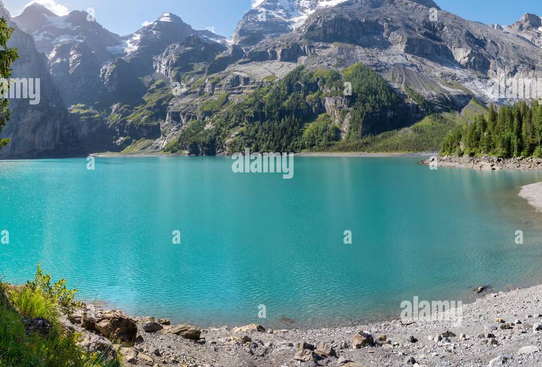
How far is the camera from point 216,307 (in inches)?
1001

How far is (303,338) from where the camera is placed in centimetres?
1966

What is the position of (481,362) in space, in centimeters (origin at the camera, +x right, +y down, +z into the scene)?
(823, 702, 1464)

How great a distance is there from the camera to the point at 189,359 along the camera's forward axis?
15499 mm

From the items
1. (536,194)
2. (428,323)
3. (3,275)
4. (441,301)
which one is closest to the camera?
(428,323)

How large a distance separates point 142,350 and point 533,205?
6220 cm

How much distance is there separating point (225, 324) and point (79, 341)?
1206 cm

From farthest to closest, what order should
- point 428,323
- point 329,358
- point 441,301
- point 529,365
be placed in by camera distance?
point 441,301 → point 428,323 → point 329,358 → point 529,365

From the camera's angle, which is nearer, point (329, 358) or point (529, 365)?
point (529, 365)

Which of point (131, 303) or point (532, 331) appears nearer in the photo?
point (532, 331)

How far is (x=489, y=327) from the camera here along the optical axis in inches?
745

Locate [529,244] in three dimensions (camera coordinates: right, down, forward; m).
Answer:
(25.78, 6.04, 37.68)

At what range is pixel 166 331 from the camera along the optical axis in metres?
18.4

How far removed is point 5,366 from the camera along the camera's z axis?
7.72 m

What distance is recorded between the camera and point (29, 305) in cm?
1183

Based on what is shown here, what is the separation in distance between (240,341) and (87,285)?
17.9 meters

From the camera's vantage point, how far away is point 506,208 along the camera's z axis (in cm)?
5693

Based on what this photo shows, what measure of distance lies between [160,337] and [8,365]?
33.5 ft

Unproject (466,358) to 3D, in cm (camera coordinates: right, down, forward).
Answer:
(802, 717, 1535)

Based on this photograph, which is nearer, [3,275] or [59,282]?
[59,282]

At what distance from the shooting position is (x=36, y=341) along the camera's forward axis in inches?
375

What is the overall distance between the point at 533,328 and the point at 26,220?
198 ft

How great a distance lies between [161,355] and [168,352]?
564 millimetres
